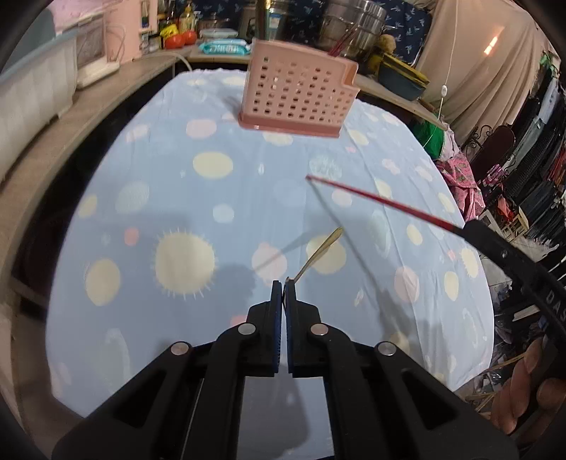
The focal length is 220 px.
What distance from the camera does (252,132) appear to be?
316 mm

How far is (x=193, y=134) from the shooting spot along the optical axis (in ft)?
0.94

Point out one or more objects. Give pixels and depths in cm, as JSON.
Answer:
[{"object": "thin gold metal spoon", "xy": [318, 251], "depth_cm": 22.9}, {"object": "blue planet-print tablecloth", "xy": [212, 212], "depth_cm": 22.7}]

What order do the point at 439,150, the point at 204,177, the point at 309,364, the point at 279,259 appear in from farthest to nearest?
the point at 439,150, the point at 204,177, the point at 279,259, the point at 309,364

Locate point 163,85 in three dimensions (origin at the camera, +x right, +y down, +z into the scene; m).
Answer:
(-0.316, -0.378, 0.413)

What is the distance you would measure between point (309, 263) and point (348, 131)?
315 millimetres

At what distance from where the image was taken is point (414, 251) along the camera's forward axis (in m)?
0.27

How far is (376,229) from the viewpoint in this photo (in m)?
0.27

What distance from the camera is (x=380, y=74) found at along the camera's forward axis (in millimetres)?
711

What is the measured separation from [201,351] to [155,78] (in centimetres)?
59.6

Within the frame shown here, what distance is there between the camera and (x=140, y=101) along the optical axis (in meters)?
0.35

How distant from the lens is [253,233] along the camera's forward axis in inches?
8.89

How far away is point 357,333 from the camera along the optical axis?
0.19 meters

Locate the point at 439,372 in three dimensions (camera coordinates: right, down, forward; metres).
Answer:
(0.195, 0.179, 0.174)

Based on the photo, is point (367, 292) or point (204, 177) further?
point (204, 177)

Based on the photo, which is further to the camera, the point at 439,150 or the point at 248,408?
the point at 439,150

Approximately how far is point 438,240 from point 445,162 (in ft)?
2.90

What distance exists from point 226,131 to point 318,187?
0.544 feet
